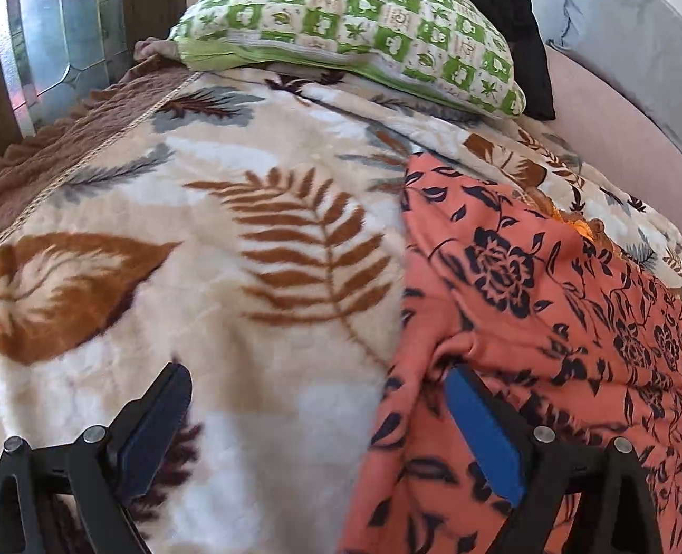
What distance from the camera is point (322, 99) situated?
347mm

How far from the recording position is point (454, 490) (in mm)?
122

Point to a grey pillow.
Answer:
(642, 45)

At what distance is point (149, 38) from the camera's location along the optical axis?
0.39m

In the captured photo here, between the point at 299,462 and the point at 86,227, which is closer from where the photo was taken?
the point at 299,462

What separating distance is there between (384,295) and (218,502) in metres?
0.14

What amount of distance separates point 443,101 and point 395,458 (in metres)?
0.44

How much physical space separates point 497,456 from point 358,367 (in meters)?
0.10

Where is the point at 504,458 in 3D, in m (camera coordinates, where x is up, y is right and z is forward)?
(-0.046, 0.043, 0.066)

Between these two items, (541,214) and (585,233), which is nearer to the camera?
(541,214)

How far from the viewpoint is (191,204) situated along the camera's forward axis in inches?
8.42

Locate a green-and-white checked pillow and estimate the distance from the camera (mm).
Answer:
(357, 29), 316 mm

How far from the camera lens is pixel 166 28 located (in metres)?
0.63

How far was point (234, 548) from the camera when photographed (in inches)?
3.65

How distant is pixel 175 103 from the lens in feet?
1.03

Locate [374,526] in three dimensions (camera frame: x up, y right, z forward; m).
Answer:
(-0.098, 0.015, 0.100)

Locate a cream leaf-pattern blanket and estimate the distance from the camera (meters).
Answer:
[210, 230], 0.200 meters

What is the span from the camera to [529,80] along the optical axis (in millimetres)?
417

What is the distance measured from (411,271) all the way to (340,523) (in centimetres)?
14.6

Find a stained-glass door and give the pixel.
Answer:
(47,19)

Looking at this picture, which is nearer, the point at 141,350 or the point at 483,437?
the point at 483,437
